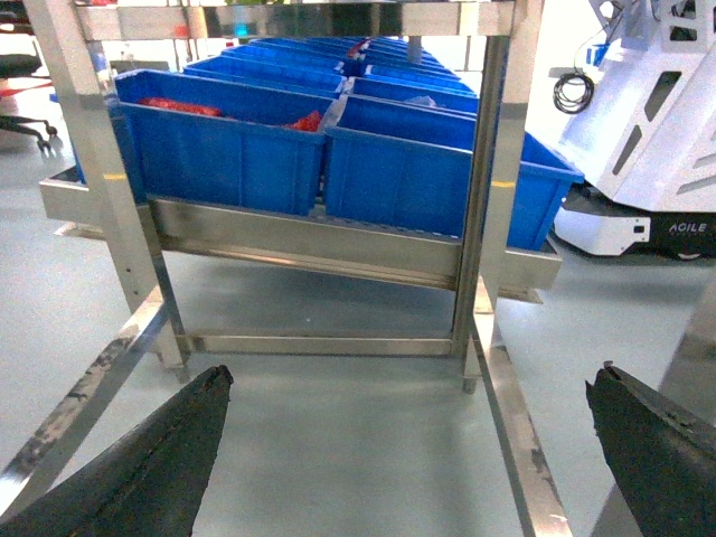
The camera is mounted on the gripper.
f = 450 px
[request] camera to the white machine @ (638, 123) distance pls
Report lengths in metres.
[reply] 1.231 m.
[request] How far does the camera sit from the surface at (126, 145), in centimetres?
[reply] 68.0 cm.
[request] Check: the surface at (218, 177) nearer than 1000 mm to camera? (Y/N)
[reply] Y.
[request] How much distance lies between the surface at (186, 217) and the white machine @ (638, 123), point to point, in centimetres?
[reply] 119.7 cm.
